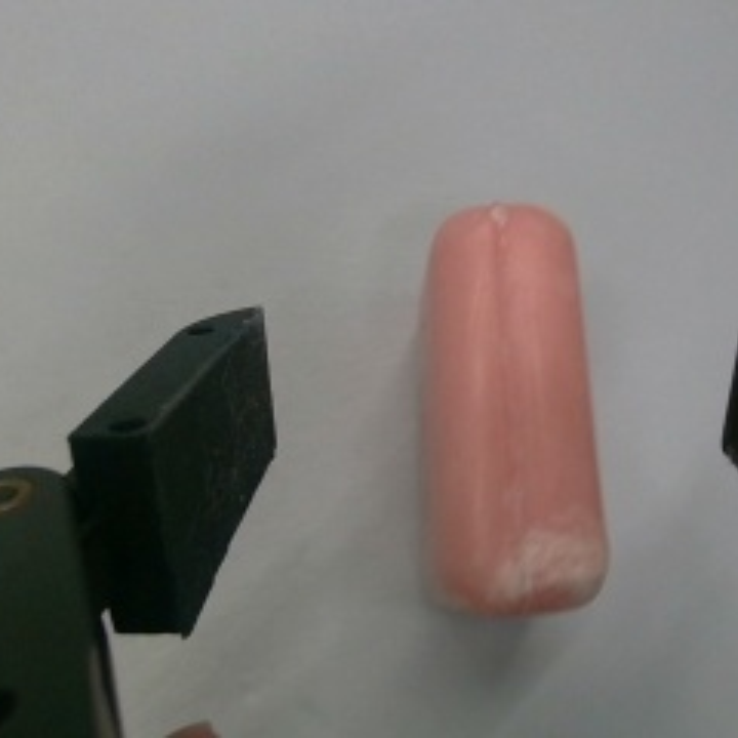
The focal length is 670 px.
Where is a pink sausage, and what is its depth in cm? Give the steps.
Position in the image: (511, 428)
Edges: (505, 203), (519, 612)
Size in the image = √((519 - 505)² + (612 - 203)²) = 409 px
True size ≈ 7.5 cm
Distance = focal length · true size / size in the image = 670 · 7.5 / 409 = 12.3 cm
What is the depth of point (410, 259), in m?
0.181
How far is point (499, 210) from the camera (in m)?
0.130
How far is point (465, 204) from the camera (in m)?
0.189
